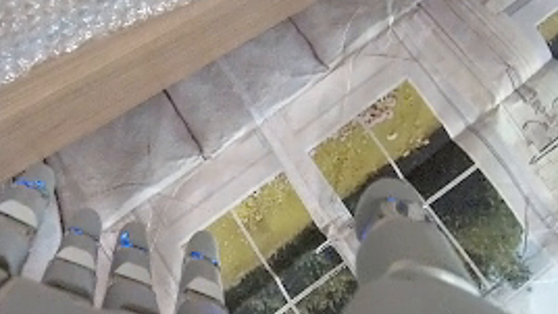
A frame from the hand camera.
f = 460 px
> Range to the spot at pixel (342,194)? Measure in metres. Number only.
0.580
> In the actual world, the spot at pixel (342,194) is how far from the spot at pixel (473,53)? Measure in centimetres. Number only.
23.1
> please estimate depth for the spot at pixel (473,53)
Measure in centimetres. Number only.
65.3
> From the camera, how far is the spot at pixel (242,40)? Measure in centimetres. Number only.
55.0
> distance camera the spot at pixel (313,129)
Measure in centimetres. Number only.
58.5
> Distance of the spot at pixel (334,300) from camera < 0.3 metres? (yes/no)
No
